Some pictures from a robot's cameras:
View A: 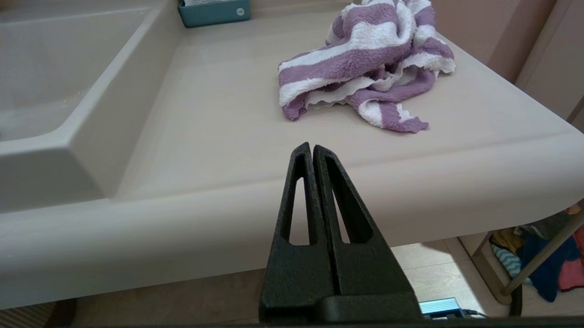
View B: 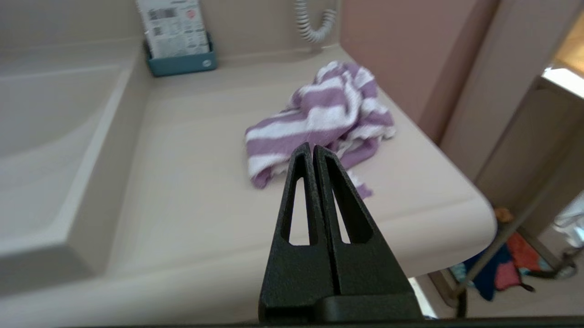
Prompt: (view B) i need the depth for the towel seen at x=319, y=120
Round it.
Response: 0.31 m.

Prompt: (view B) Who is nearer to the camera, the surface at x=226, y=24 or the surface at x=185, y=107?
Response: Going with the surface at x=185, y=107.

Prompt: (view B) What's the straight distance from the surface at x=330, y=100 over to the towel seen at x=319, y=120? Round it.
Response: 0.03 m or so.

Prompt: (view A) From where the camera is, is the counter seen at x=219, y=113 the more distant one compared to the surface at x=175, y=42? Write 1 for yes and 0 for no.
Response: 0

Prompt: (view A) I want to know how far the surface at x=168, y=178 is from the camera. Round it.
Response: The depth is 0.24 m.

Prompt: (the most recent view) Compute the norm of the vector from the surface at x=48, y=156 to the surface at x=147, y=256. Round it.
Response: They're about 0.30 m apart.

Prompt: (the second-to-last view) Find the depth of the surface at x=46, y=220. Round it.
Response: Somewhere near 0.21 m.

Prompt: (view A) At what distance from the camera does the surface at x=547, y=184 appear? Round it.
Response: It's about 0.23 m away.

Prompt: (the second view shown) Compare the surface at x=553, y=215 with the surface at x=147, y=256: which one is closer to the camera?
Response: The surface at x=147, y=256, by the look of it.

